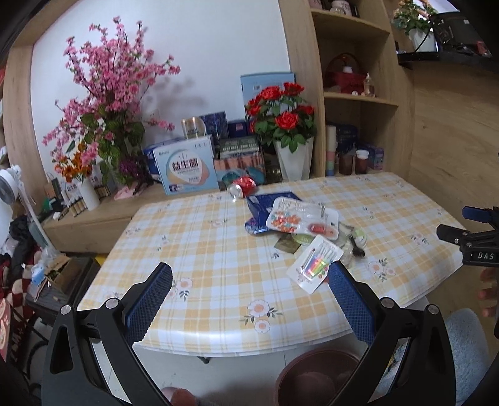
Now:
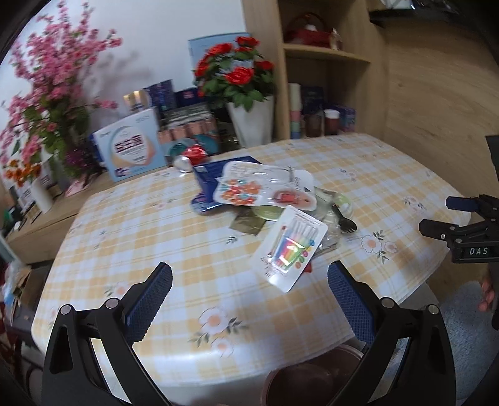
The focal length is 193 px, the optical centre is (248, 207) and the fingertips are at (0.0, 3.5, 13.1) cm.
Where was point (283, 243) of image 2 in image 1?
[311, 260]
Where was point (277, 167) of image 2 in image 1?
[312, 205]
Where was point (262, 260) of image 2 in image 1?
[296, 270]
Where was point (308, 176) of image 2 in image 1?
[335, 214]
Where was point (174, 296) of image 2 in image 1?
[230, 291]
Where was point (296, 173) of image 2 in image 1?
[326, 210]
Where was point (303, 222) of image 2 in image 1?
[327, 247]
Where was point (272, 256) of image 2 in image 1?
[303, 269]
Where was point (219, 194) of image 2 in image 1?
[269, 221]
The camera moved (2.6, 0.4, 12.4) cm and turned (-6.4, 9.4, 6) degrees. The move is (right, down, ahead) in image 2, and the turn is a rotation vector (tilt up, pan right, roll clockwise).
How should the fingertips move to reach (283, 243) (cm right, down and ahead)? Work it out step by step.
Match in image 1: (311, 260)
Lens distortion: too large to triangulate
Estimated depth ≈ 25.5 cm
Right of the camera ≈ 4.8 cm
Down from the camera ≈ 4.9 cm
From the fingertips = (right, down, depth) - fingertips = (4.8, 4.9, 25.5) - (0.0, 3.5, 13.1) = (4.8, 1.4, 12.4) cm
If I closed now, would that point be between the fingertips? no
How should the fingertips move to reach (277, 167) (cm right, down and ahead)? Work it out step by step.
Match in image 1: (312, 205)
Lens distortion: small
Without the rotation = (312, 205) rotated by (6.4, -9.4, -6) degrees = (277, 179)
Disparity in y = 179 - 167 = 12 px
Pixels from centre = 179 - 207 = -28 px
Depth = (focal length * move down - pixels from centre * move ahead) / disparity = (193 * 0.4 - (-28) * 12.4) / 12 = (77.2 - (-347.2)) / 12 = 424.4 / 12 = 35.4 cm
Right of the camera ≈ 5.5 cm
Down from the camera ≈ -7.5 cm
From the fingertips = (right, down, depth) - fingertips = (5.5, -7.5, 35.4) - (0.0, 3.5, 13.1) = (5.5, -11.0, 22.3) cm
If I closed now, would that point be between the fingertips? no
